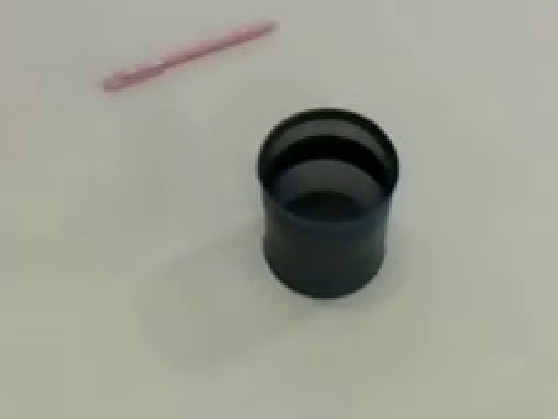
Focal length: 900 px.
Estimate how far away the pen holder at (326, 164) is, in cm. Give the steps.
True span ≈ 11.8 cm
Edges: (328, 110), (328, 296)
Span in the image = 296 - 110 = 186 px
Distance = focal length * true span / span in the image = 900 * 11.8 / 186 = 57.1 cm
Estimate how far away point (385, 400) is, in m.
0.56
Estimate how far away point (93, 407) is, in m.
0.57
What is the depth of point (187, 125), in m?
0.65
